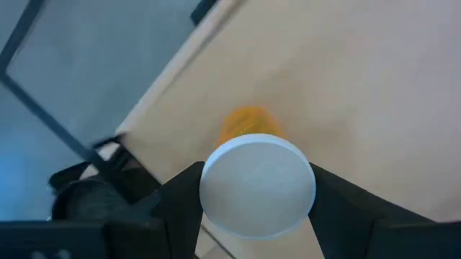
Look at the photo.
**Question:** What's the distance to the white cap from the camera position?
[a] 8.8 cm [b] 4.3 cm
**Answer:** [a]

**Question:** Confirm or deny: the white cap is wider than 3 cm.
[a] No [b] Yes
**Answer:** [b]

